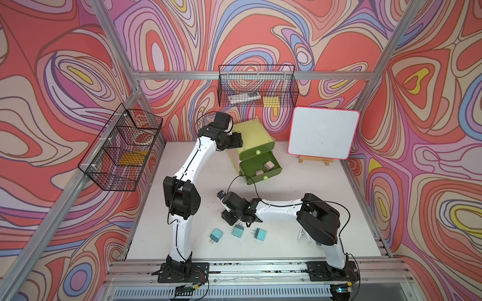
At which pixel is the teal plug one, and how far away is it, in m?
(216, 234), 0.831 m
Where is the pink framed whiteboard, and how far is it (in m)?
(315, 131), 1.027 m
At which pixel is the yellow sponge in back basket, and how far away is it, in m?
(274, 100), 0.919 m
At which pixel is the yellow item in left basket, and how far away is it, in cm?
(129, 158), 72.8 cm
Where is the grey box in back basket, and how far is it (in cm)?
(241, 98), 90.8 cm
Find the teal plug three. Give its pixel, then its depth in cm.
(260, 234), 83.6 cm
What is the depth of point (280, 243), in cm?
82.6
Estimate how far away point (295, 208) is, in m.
0.533
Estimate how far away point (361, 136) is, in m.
1.033
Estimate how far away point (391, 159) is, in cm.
82.0
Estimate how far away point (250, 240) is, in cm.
83.5
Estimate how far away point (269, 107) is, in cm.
108.4
